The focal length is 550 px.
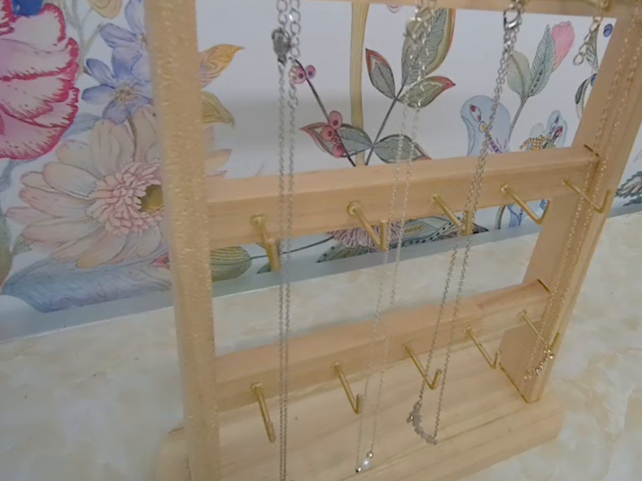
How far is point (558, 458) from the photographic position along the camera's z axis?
0.34m

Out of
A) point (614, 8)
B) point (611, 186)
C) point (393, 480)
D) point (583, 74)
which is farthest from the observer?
point (583, 74)

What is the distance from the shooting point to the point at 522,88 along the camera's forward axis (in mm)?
480

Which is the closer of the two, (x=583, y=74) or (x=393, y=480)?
(x=393, y=480)

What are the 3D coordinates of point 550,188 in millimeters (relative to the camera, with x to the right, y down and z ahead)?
(120, -26, 267)

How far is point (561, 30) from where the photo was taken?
46.1 cm

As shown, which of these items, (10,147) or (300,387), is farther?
(10,147)

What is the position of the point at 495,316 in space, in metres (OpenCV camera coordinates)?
(0.104, 0.042, 0.312)

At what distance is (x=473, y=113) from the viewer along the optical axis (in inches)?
18.80

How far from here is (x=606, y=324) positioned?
433 millimetres

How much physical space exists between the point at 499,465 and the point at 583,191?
171 millimetres

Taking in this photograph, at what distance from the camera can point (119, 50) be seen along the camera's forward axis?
37.3cm

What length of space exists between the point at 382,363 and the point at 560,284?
0.383 ft

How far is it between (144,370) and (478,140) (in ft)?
1.06

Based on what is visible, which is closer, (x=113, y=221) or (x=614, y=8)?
(x=614, y=8)

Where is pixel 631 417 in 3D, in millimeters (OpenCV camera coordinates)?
(224, 121, 359)

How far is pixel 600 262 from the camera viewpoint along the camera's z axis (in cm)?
50.2

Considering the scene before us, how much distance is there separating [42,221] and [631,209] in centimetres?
61.2

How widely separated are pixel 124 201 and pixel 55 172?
44 millimetres

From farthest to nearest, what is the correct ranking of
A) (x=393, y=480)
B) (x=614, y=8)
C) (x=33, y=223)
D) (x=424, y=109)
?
(x=424, y=109)
(x=33, y=223)
(x=393, y=480)
(x=614, y=8)

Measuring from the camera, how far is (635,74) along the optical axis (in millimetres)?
241

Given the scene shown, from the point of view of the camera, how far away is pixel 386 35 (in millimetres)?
412

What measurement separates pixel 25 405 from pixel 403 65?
0.33 m
